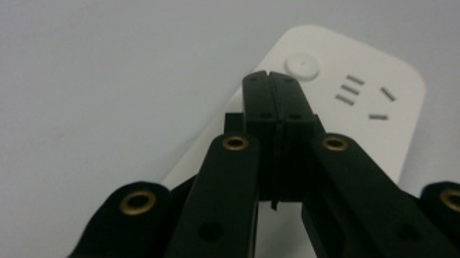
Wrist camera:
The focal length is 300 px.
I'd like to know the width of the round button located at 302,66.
approximately 1.4 centimeters

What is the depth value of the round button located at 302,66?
approximately 12.7 centimeters

